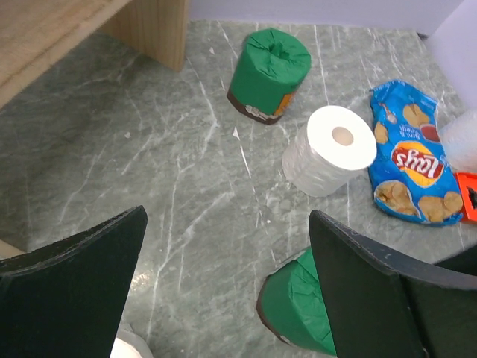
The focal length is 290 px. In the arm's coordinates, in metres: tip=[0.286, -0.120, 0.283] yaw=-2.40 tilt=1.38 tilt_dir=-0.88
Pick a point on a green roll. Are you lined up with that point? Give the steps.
Green roll: at (291, 305)
Where the gripper would land if lowered straight down: (182, 287)
Error right in the picture ≈ 0.105 m
Error up in the picture ≈ -0.027 m
Picture right, in the arm's axes = (cos(yaw), sin(yaw)) = (cos(-2.40), sin(-2.40)) = (-0.737, -0.675)
Picture up, in the arm's axes = (-sin(yaw), cos(yaw)) = (0.675, -0.737)
Move = error right × picture right + error up × picture up = 0.105 × (-0.737, -0.675) + (-0.027) × (0.675, -0.737) = (-0.096, -0.051) m
Goal = tip + move = (0.286, -0.120) + (-0.096, -0.051) = (0.190, -0.171) m
Distance to move = √((-0.096)² + (-0.051)²) = 0.109 m
Lined up (within 0.02 m)? 0.109 ≥ 0.02, so no
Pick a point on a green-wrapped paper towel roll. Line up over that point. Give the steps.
Green-wrapped paper towel roll: at (273, 65)
Where the gripper would land if lowered straight down: (182, 287)
Error right in the picture ≈ 0.098 m
Error up in the picture ≈ 0.310 m
Picture right, in the arm's axes = (cos(yaw), sin(yaw)) = (cos(-2.40), sin(-2.40)) = (-0.737, -0.675)
Picture up, in the arm's axes = (-sin(yaw), cos(yaw)) = (0.675, -0.737)
Move = error right × picture right + error up × picture up = 0.098 × (-0.737, -0.675) + 0.310 × (0.675, -0.737) = (0.137, -0.295) m
Goal = tip + move = (0.286, -0.120) + (0.137, -0.295) = (0.423, -0.415) m
Distance to move = √(0.137² + (-0.295)²) = 0.325 m
Lined up before the move (within 0.02 m)? 0.325 ≥ 0.02, so no
